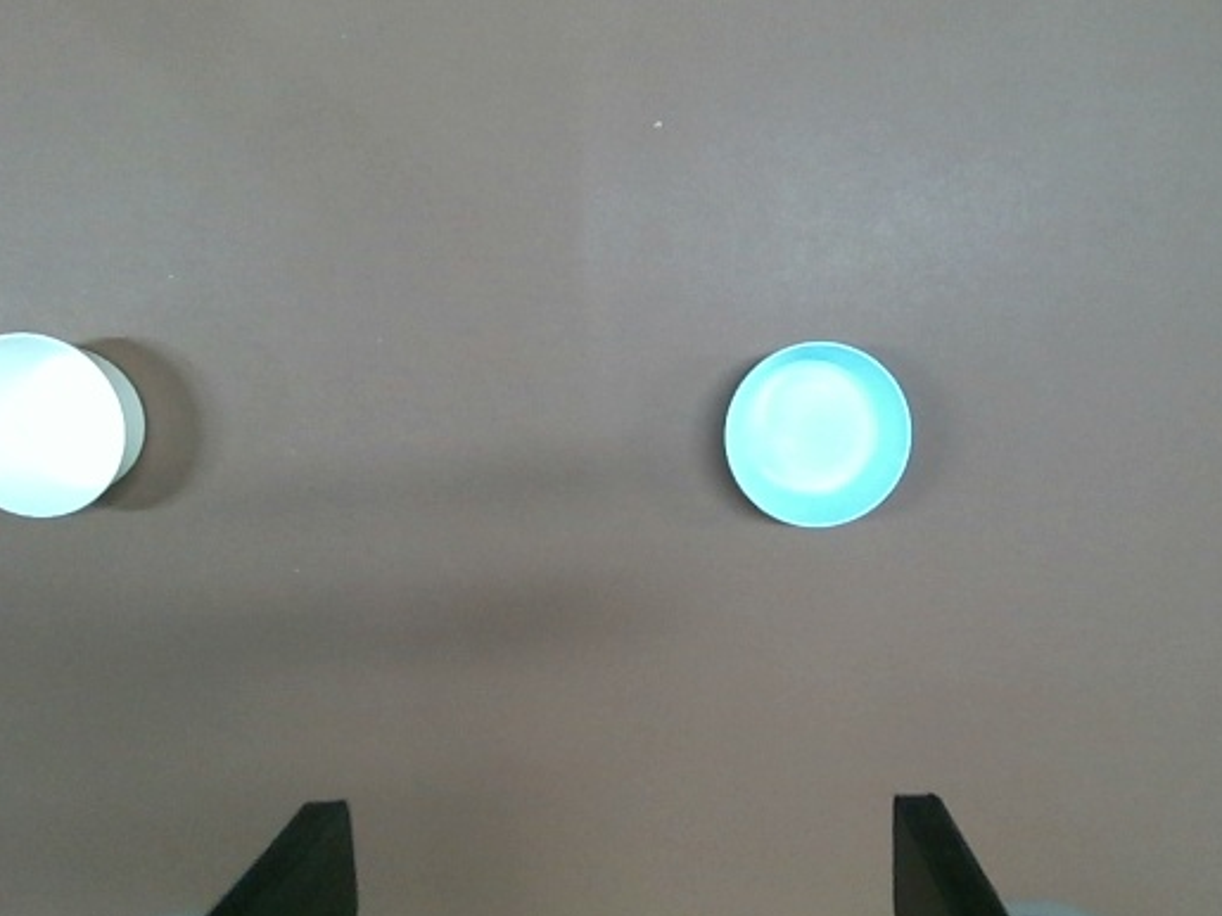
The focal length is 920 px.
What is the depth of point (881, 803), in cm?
68.4
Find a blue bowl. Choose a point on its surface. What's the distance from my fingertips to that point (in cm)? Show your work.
Where the fingertips would meet: at (624, 812), depth ≈ 16.4 cm
Blue bowl: at (817, 416), depth ≈ 62.8 cm
Forward = object depth - fingertip depth = 62.8 - 16.4 = 46.4 cm
Right of the fingertips ≈ 10.1 cm
Down from the fingertips ≈ -10.2 cm
Total distance = √(forward² + right² + down²) = √(46.4² + 10.1² + (-10.2)²) = 48.6 cm
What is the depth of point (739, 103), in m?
0.604
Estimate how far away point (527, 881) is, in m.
0.698
